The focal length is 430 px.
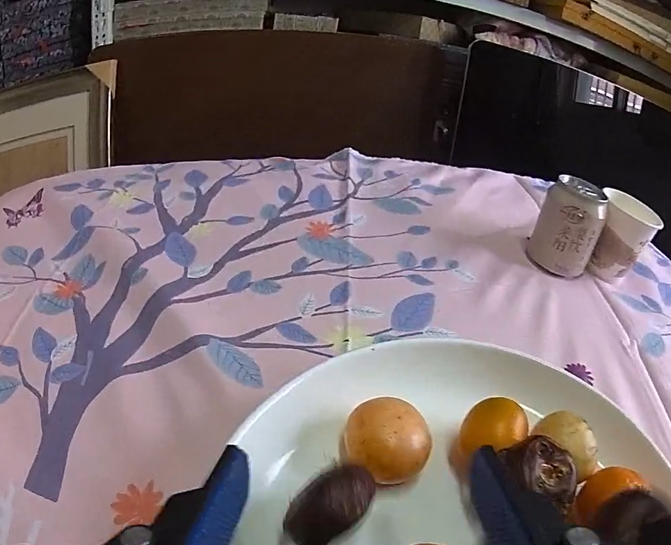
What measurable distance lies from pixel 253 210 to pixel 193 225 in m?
0.06

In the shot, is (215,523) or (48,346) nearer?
(215,523)

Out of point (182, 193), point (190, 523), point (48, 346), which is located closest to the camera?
point (190, 523)

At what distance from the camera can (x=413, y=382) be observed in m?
0.23

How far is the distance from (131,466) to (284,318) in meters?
0.14

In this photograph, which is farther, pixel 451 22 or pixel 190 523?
pixel 451 22

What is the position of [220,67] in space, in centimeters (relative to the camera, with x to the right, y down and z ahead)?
(-28.0, -51.1, 94.3)

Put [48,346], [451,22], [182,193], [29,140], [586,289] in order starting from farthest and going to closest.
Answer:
[451,22] → [29,140] → [182,193] → [586,289] → [48,346]

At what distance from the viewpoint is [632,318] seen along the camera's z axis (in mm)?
335

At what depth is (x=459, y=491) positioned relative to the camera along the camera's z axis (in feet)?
0.61

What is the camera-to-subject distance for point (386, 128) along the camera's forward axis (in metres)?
1.07

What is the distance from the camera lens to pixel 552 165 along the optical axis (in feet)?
3.47

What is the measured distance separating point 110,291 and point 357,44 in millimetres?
904

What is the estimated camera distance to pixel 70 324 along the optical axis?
0.876 ft

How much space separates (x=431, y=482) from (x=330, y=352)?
10.9cm

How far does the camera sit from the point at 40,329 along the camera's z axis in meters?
0.26

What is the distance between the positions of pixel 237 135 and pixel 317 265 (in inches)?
31.25

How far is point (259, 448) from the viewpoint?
6.78 inches

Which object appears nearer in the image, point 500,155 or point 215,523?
point 215,523

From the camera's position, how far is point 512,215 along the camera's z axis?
1.552 feet

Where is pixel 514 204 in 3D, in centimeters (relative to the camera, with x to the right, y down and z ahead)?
(22.3, -9.3, 50.3)

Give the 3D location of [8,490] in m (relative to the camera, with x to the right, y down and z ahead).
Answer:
(-0.178, 0.104, 0.156)

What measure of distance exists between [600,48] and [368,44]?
71.3 centimetres
